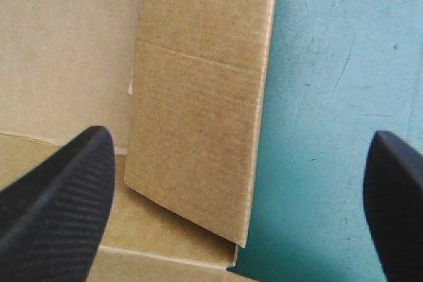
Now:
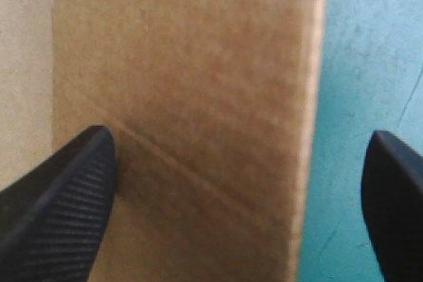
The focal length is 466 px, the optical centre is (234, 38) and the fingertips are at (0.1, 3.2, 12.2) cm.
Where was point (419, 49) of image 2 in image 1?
[345, 51]
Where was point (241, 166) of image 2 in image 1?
[244, 53]
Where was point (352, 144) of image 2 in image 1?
[309, 101]
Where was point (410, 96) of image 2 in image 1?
[340, 75]
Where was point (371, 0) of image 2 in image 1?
[320, 25]
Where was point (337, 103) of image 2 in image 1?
[301, 78]
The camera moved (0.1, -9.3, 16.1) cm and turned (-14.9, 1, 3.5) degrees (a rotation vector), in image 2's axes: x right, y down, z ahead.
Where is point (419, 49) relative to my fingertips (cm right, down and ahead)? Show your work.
Same point in image 1: (345, 51)
Lens distortion: small
Without the rotation = (345, 51) rotated by (14.9, -1, -3.5) degrees = (336, -79)
Disparity in y = -79 − 49 = -128 px
Pixels from centre = -79 − 38 = -117 px
Depth = (focal length × move down − pixels from centre × move ahead) ÷ disparity = (466 × (-9.3) − (-117) × 16.1) ÷ (-128) = (-4333.8 − (-1883.7)) ÷ (-128) = -2450.1 ÷ (-128) = 19.1 cm
Right of the camera = (x − centre x) × depth ÷ focal length = (419 − 234) × 19.1 ÷ 466 = 7.6 cm
Down from the camera = (y − centre y) × depth ÷ focal length = (49 − 38) × 19.1 ÷ 466 = 0.5 cm
From the fingertips = (right, down, depth) − fingertips = (7.6, 0.5, 19.1) − (0.1, 3.2, 12.2) = (7.5, -2.7, 6.9) cm
Between the fingers? no
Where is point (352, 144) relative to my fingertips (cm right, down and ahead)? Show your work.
Same point in image 1: (309, 101)
Lens distortion: small
Without the rotation = (309, 101) rotated by (14.9, -1, -3.5) degrees = (301, -25)
Disparity in y = -25 − 144 = -169 px
Pixels from centre = -25 − 38 = -63 px
Depth = (focal length × move down − pixels from centre × move ahead) ÷ disparity = (466 × (-9.3) − (-63) × 16.1) ÷ (-169) = (-4333.8 − (-1014.3)) ÷ (-169) = -3319.5 ÷ (-169) = 19.6 cm
Right of the camera = (x − centre x) × depth ÷ focal length = (352 − 234) × 19.6 ÷ 466 = 5.0 cm
Down from the camera = (y − centre y) × depth ÷ focal length = (144 − 38) × 19.6 ÷ 466 = 4.5 cm
From the fingertips = (right, down, depth) − fingertips = (5.0, 4.5, 19.6) − (0.1, 3.2, 12.2) = (4.9, 1.3, 7.4) cm
Between the fingers? no
